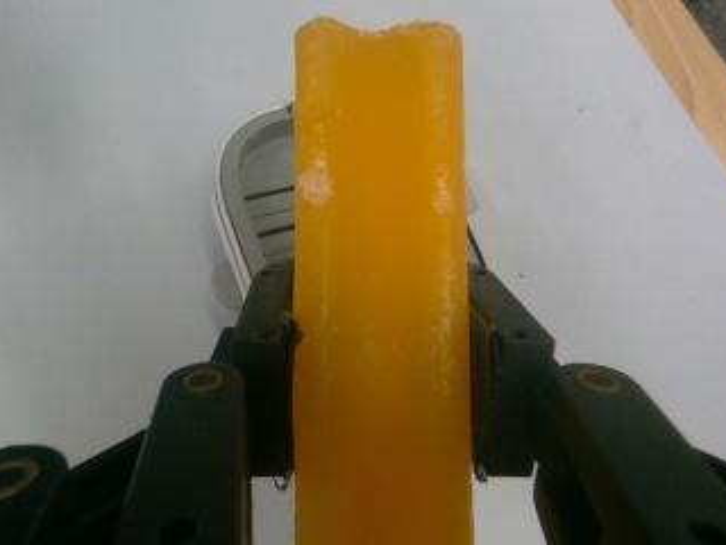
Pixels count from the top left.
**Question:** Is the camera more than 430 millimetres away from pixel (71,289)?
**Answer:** no

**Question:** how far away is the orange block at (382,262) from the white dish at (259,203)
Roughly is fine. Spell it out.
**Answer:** one hundred sixteen millimetres

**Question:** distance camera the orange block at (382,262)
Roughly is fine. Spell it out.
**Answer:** eighty-three millimetres

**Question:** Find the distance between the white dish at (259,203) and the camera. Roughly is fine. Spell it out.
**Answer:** one hundred eighty-seven millimetres

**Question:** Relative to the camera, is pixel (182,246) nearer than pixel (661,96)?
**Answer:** yes

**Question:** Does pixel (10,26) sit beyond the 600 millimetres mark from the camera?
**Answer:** no

